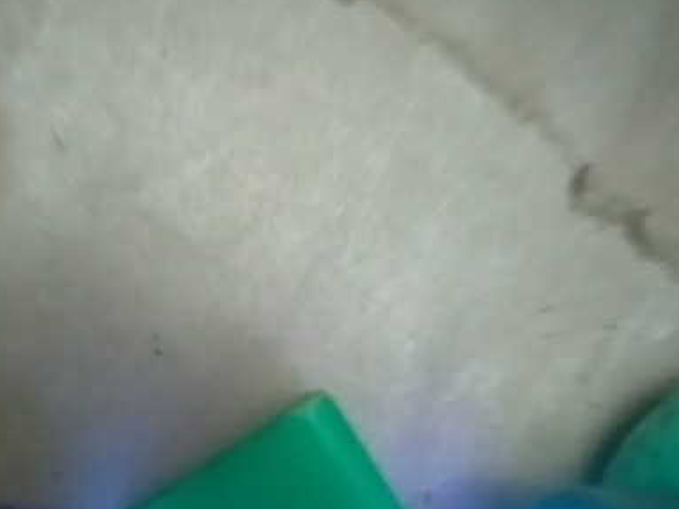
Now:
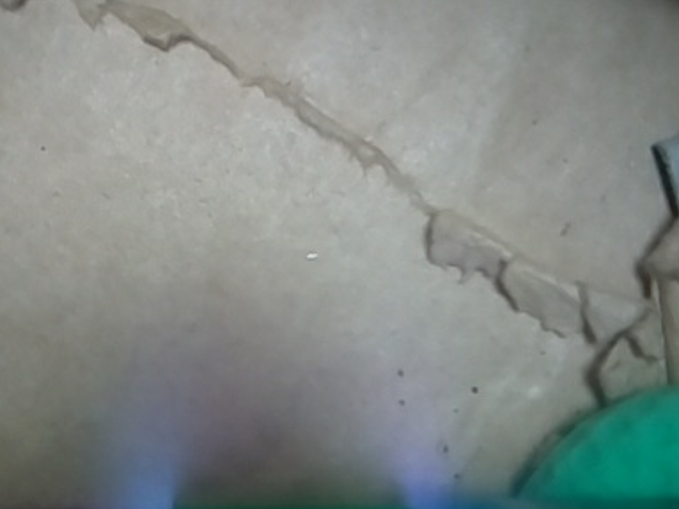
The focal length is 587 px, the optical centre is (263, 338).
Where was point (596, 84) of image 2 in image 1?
out of view
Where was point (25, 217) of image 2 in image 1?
[210, 143]
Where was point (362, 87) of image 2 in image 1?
[521, 51]
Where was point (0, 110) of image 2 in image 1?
[192, 43]
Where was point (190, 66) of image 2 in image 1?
[368, 21]
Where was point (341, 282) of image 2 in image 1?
[498, 222]
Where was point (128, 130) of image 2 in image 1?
[312, 71]
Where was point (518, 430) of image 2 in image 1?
[646, 364]
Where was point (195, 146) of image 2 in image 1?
[373, 90]
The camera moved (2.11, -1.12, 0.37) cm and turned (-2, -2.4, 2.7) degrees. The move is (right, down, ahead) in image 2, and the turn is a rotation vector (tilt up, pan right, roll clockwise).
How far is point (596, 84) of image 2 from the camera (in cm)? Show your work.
Match in image 1: out of view, so can't triangulate
Depth: about 5.9 cm
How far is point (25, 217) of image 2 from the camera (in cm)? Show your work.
Match in image 1: (210, 143)
Lens distortion: small
With the camera's turn undone = (210, 143) rotated by (2, 2.4, -2.7) degrees = (225, 123)
Disparity in x = 225 - 25 = 200 px
Pixels from centre = 225 - 263 = -38 px
Depth = (focal length * move right - pixels from centre * move ahead) / disparity = (587 * 2.11 - (-38) * 0.37) / 200 = (1238.57 - (-14.06)) / 200 = 1252.63 / 200 = 6.3 cm
